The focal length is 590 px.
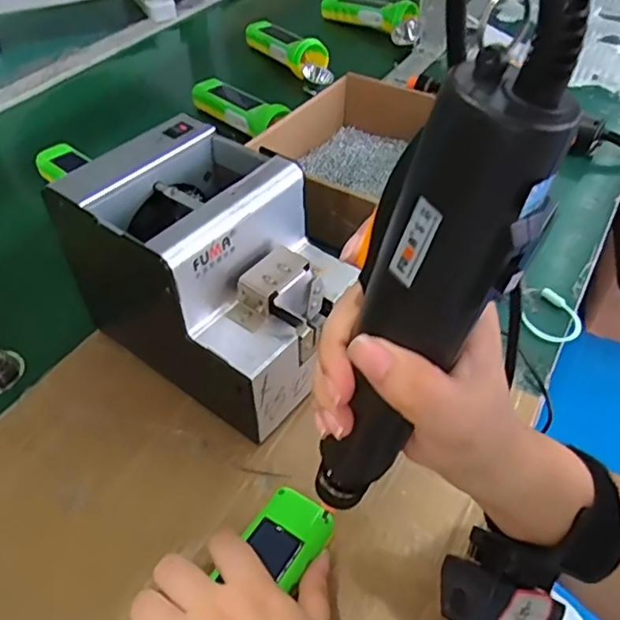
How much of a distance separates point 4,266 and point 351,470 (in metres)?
1.019

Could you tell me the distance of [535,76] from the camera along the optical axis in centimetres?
14.5

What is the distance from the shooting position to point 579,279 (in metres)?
0.529

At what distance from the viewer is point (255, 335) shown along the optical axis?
381 mm

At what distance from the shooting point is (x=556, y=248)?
547 millimetres

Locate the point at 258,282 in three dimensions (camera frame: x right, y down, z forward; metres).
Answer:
(-0.034, -0.018, 0.382)

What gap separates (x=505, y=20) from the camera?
92.5cm

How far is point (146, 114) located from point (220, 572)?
99.4 centimetres

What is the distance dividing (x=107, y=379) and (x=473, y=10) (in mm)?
1032

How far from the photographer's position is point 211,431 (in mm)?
419

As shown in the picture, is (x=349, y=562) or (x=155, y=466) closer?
(x=349, y=562)

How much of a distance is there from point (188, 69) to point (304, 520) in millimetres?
917

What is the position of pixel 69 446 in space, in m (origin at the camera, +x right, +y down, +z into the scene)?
(-0.170, 0.096, 0.415)

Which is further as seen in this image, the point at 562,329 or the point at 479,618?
the point at 562,329

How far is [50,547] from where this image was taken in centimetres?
37.3

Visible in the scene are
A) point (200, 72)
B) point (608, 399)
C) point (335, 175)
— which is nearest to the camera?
point (335, 175)

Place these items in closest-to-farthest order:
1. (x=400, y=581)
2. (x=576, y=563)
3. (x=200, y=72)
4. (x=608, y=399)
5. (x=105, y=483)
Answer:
1. (x=576, y=563)
2. (x=400, y=581)
3. (x=105, y=483)
4. (x=200, y=72)
5. (x=608, y=399)

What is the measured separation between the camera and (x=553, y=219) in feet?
1.868

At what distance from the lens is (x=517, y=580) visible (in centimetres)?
29.0

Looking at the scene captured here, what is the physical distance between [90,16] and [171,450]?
2.726 feet

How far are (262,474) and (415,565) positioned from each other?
0.374 feet

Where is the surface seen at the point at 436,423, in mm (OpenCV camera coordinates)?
(45, 40, 207)

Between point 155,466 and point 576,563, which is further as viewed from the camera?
point 155,466
